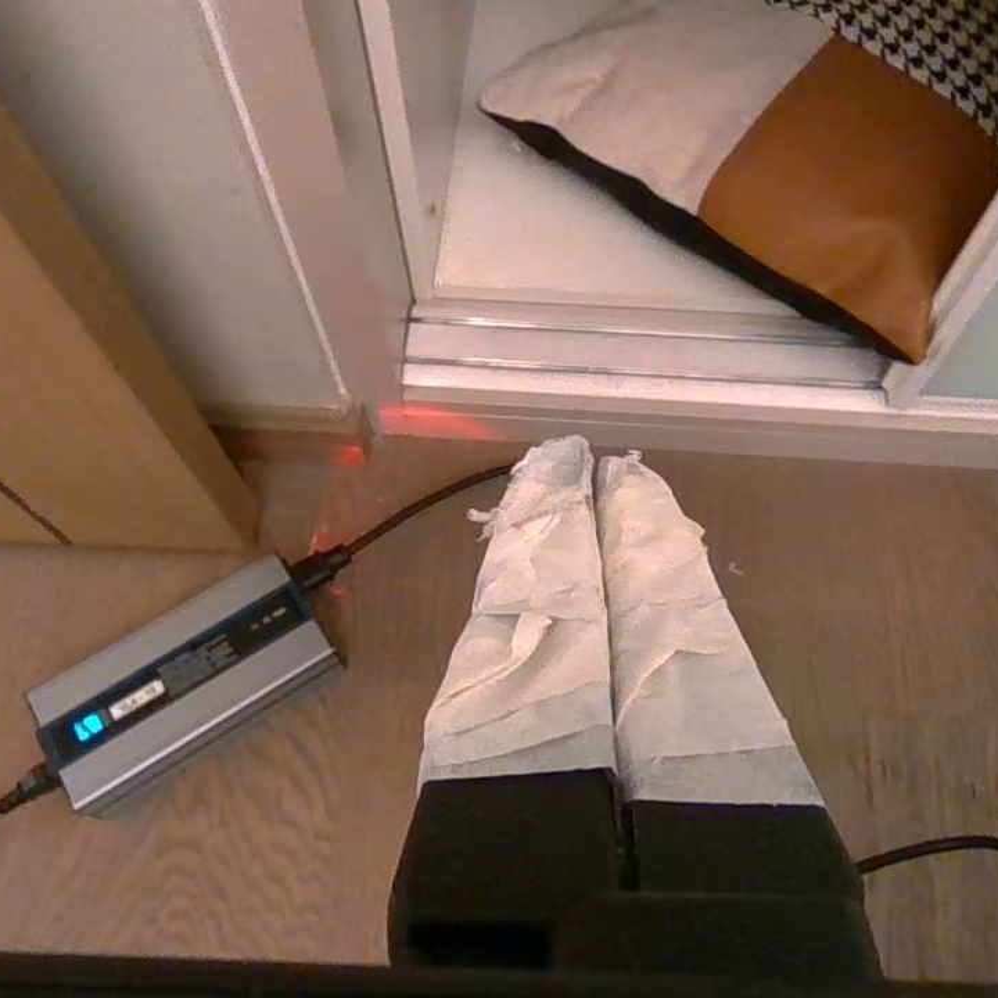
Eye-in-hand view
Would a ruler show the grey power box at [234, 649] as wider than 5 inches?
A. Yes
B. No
B
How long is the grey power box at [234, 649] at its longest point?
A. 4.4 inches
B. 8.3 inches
B
